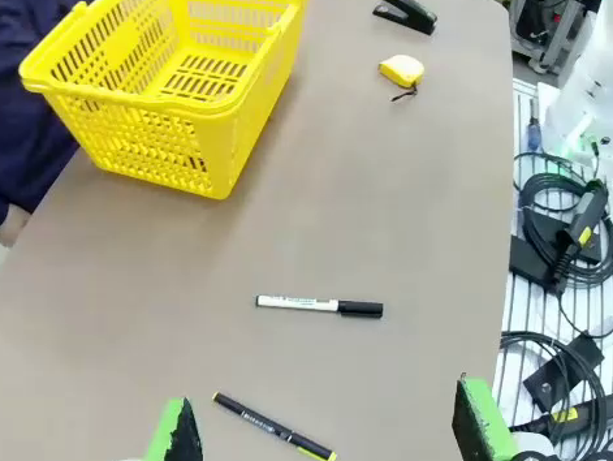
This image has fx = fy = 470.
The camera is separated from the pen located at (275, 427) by 16.8 inches.
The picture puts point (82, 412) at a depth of 16.7 inches.
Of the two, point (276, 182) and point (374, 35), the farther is point (374, 35).
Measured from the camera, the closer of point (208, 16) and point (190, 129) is point (190, 129).
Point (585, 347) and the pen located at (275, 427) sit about 20.1 inches from each other.
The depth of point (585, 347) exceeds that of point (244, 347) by 6.2 inches.
